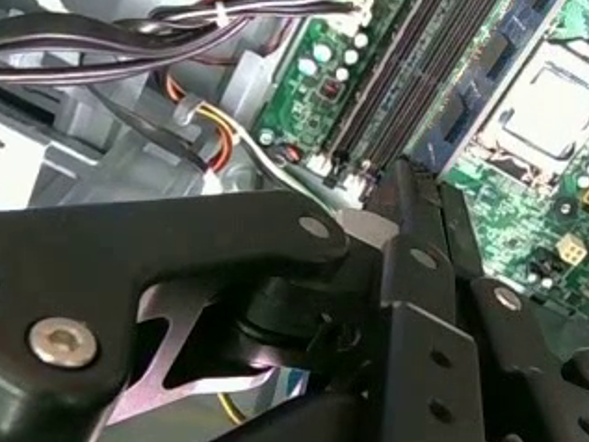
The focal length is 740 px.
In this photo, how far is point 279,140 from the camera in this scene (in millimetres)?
371

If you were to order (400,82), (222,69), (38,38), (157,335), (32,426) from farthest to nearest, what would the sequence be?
(222,69)
(400,82)
(38,38)
(157,335)
(32,426)

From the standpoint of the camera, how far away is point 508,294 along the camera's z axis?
4.87 inches

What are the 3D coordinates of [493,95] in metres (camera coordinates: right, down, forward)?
(0.094, -0.059, 0.341)

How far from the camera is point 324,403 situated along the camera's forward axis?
86 millimetres

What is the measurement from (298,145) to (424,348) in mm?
286

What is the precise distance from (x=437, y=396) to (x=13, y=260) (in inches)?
1.93

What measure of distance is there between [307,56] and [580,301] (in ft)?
0.642

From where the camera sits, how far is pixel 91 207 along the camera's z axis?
9.7 centimetres

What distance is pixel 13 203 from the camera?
0.775 ft

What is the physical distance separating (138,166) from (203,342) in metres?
0.207

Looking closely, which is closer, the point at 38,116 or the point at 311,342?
the point at 311,342

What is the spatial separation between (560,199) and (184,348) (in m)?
0.295

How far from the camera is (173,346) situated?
4.16 inches

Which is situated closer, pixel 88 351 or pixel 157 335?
pixel 88 351

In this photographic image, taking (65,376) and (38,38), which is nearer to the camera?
(65,376)

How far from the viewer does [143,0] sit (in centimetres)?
36.6

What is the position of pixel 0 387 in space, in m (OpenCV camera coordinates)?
(-0.026, 0.015, 0.068)

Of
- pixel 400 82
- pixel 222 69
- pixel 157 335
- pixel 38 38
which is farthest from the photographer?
pixel 222 69

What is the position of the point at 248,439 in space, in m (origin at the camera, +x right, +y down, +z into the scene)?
(-0.005, 0.023, 0.077)

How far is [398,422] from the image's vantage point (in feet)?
0.249

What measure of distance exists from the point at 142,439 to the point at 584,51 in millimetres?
259

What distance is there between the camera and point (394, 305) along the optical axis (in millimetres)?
100
